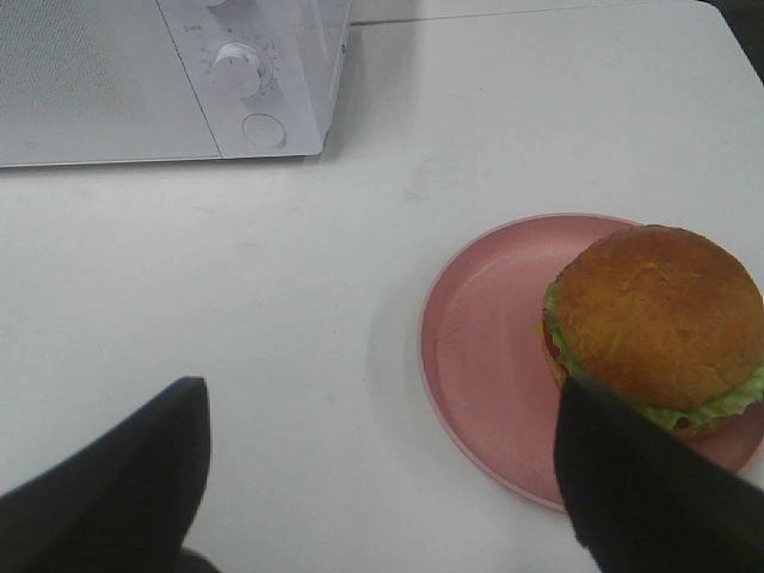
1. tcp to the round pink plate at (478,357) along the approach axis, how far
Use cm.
I'd say 24.6 cm.
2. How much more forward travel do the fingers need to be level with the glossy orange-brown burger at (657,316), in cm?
Estimated 16.7 cm.
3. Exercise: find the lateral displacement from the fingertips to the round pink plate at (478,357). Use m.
About 0.069 m to the right.
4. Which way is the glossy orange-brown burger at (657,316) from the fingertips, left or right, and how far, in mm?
About 141 mm to the right, I think.
